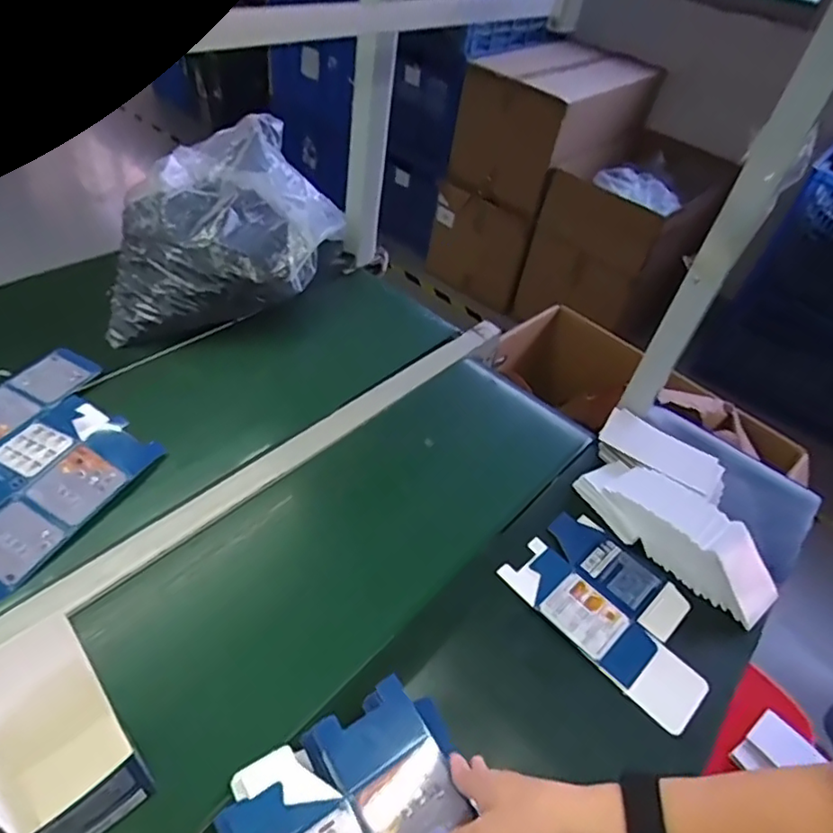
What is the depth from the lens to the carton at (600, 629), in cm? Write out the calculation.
Edges: (534, 537), (706, 696)
Physical span across the view ≈ 27.7 cm
Span in pixels = √((706 − 534)² + (696 − 537)²) = 234 px
Focal length ≈ 600 px
Depth = focal length × physical span ÷ span in pixels = 600 × 27.7 ÷ 234 = 71.0 cm
